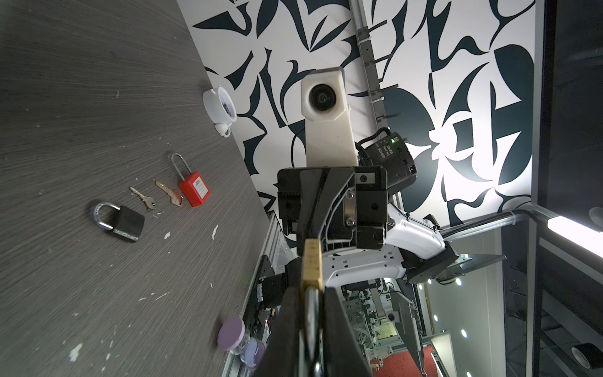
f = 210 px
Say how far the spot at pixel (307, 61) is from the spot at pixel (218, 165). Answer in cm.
around 38.8 centimetres

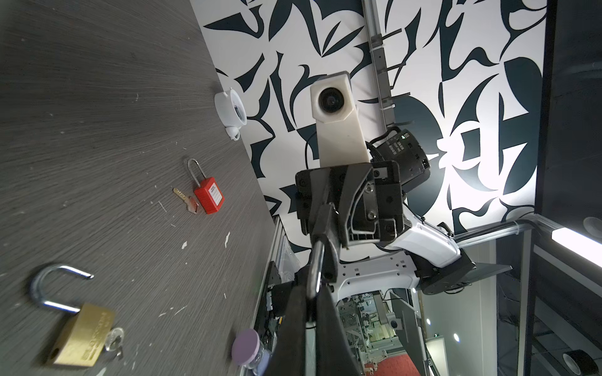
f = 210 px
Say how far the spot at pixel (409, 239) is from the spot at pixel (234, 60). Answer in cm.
around 62.5 centimetres

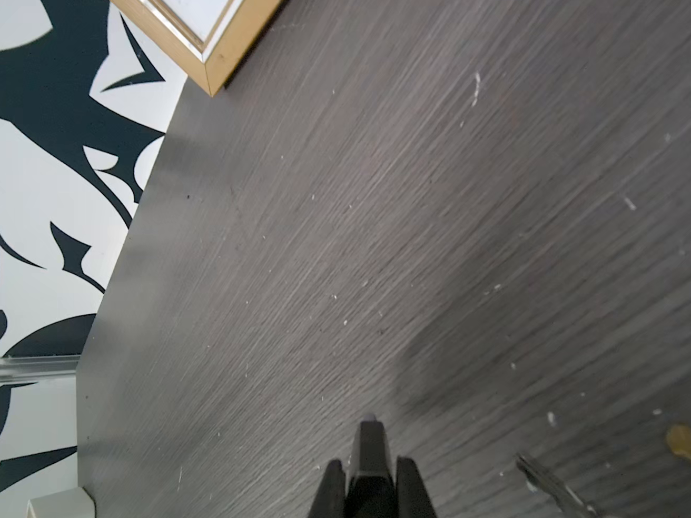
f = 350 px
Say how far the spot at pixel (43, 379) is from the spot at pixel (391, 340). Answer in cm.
around 84.8 centimetres

